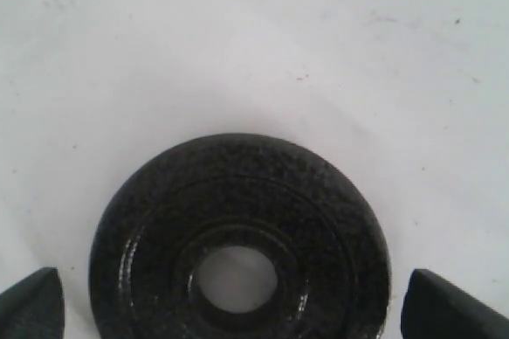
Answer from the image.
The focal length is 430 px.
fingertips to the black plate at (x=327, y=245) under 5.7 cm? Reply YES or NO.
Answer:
YES
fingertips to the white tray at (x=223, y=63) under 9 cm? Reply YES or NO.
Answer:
YES
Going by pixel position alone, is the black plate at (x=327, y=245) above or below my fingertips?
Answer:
above
